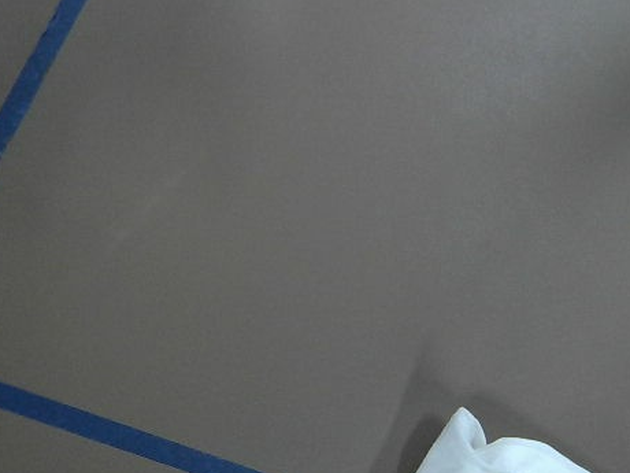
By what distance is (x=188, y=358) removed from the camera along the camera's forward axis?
0.958 feet

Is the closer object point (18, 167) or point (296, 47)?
point (18, 167)

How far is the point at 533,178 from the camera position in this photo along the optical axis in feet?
1.154

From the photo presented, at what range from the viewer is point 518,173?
350mm

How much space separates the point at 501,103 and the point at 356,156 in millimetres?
94

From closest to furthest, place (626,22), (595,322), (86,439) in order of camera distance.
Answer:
(86,439), (595,322), (626,22)

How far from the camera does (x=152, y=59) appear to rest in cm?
30.5

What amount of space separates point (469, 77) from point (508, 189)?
0.066 m

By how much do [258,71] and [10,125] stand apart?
0.383ft

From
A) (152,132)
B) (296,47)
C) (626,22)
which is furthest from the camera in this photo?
(626,22)

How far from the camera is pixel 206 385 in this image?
0.959 ft

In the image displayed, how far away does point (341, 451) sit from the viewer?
0.305m

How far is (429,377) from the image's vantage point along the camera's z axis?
32.1 centimetres

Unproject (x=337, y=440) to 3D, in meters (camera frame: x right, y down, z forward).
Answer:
(0.011, 0.096, 0.305)

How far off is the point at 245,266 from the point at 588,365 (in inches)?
7.64

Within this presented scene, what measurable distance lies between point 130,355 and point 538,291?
0.694 feet

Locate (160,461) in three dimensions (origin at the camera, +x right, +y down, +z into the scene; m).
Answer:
(-0.067, 0.098, 0.284)

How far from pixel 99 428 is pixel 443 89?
239 mm

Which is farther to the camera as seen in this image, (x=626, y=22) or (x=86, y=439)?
(x=626, y=22)

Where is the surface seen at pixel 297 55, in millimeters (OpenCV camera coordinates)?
(-9, -93, 325)

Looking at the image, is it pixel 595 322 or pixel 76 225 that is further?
pixel 595 322

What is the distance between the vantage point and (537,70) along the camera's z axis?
0.362 metres

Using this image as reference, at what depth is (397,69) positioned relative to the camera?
33.9cm
